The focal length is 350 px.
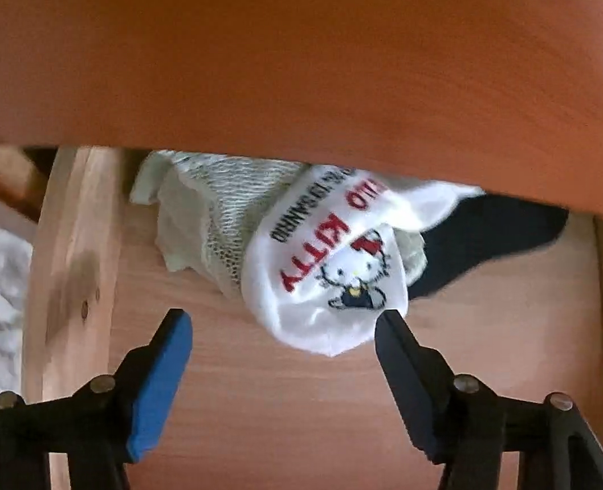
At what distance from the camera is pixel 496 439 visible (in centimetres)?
6.1

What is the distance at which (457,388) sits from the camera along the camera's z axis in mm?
78

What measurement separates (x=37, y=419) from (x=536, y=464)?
11.9cm

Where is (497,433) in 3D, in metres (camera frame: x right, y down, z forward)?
(0.045, 0.043, 0.062)

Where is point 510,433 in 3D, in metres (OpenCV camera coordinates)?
(0.052, 0.047, 0.065)

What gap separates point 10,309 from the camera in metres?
0.28

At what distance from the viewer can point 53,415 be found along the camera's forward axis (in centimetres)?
6.1

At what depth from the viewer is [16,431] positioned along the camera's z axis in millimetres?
52

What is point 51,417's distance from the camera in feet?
0.19

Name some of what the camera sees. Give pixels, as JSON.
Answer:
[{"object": "underwear", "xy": [328, 284]}, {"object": "mesh garment", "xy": [219, 221]}, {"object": "drawer", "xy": [358, 442]}, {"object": "dark garment", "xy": [481, 239]}]

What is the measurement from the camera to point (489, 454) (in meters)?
0.06

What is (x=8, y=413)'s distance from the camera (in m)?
0.06
